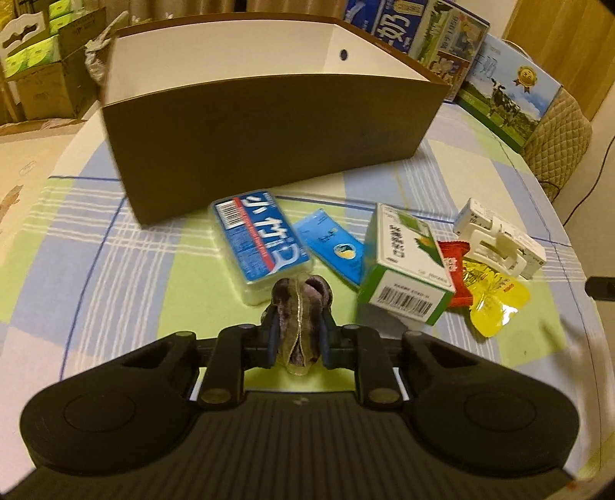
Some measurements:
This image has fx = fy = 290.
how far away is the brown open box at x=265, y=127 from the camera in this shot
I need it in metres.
0.203
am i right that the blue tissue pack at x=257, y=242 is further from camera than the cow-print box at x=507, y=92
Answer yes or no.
no
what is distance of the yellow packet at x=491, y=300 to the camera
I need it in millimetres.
214
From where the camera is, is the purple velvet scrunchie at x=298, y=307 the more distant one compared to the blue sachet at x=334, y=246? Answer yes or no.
no
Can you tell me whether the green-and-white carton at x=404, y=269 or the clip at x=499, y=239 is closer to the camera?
green-and-white carton
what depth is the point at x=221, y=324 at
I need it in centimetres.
18.9
